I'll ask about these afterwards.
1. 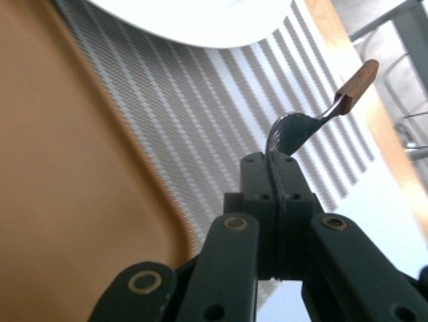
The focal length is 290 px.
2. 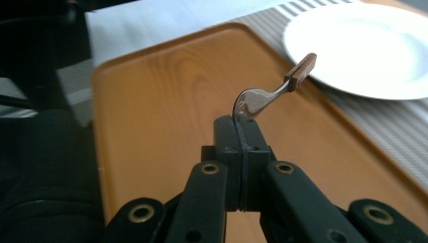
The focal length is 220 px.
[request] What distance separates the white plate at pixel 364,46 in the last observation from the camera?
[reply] 0.321 m
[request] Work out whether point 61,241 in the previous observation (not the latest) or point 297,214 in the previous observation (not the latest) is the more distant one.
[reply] Point 61,241 in the previous observation (not the latest)
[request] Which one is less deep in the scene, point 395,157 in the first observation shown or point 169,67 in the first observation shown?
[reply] Point 169,67 in the first observation shown
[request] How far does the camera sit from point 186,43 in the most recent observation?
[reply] 0.371 m
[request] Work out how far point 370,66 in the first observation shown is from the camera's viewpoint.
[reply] 0.204 m
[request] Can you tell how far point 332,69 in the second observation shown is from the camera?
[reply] 0.294 m
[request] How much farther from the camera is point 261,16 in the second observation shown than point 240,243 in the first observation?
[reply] 0.345 m
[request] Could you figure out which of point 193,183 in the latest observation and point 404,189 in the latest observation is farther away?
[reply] Point 404,189 in the latest observation
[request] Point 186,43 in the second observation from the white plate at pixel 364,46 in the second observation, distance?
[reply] 0.273 m
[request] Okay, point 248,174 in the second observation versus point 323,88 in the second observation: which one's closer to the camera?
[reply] Point 248,174 in the second observation
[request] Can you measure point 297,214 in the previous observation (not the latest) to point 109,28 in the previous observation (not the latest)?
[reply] 0.155 m
